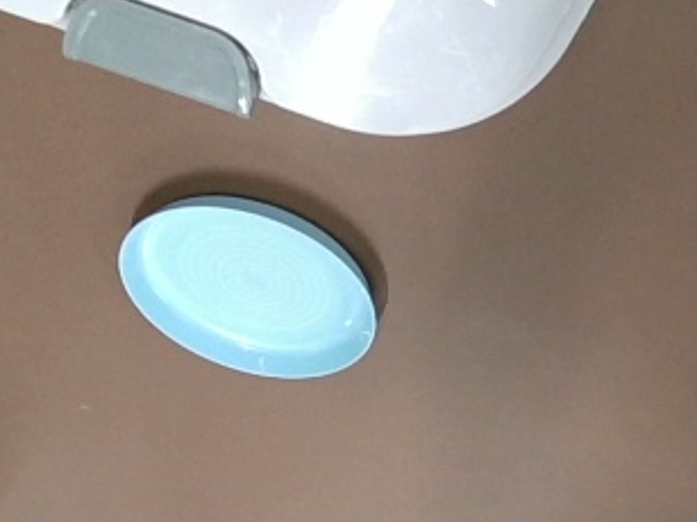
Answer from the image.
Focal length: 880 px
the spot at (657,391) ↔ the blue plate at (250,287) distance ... 305 mm
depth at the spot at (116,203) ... 608 mm
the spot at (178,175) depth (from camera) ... 575 mm
